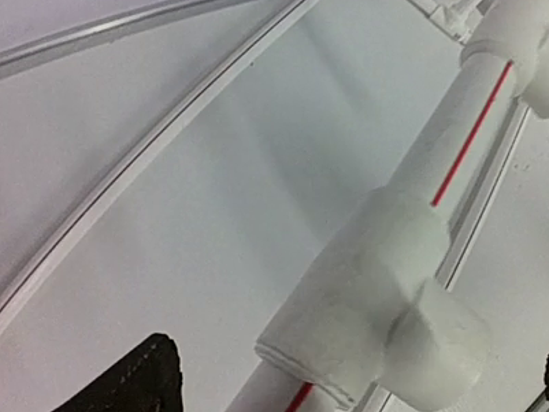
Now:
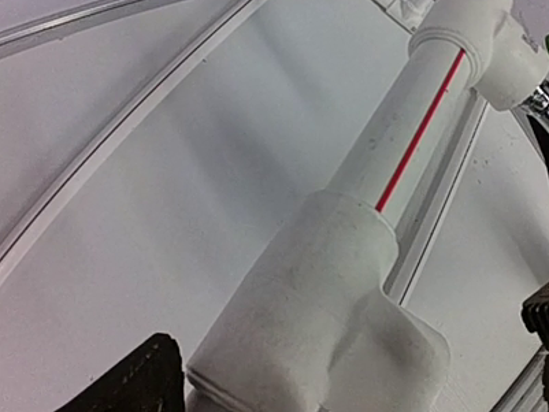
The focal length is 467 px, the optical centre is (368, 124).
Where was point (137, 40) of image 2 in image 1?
[187, 43]
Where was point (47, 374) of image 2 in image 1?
[90, 362]
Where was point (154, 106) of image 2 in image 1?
[203, 107]
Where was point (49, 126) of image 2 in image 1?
[101, 125]
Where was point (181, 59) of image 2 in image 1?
[230, 62]
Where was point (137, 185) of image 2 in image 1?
[186, 183]
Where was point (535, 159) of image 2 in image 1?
out of view
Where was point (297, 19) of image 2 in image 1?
[343, 25]
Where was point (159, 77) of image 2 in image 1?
[208, 79]
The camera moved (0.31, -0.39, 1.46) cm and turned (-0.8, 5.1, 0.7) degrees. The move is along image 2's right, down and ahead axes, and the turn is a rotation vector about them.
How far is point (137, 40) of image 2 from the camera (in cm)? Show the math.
Match in image 1: (187, 43)
Lens distortion: too large to triangulate
Depth ≈ 53.1 cm
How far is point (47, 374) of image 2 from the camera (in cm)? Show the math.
Match in image 1: (90, 362)
Lens distortion: too large to triangulate
Depth ≈ 32.9 cm
